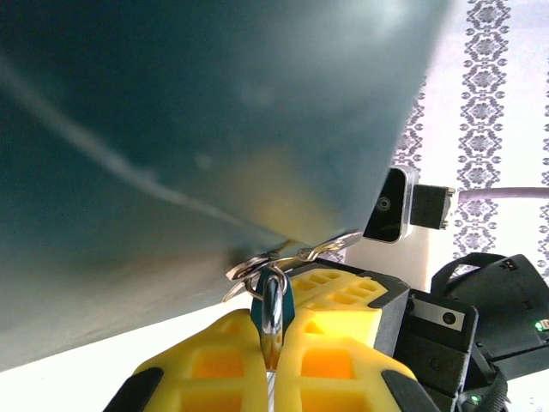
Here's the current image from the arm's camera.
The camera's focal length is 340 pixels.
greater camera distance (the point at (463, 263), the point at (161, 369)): The point at (463, 263)
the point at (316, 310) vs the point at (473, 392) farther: The point at (473, 392)
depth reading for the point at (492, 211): 60.8cm
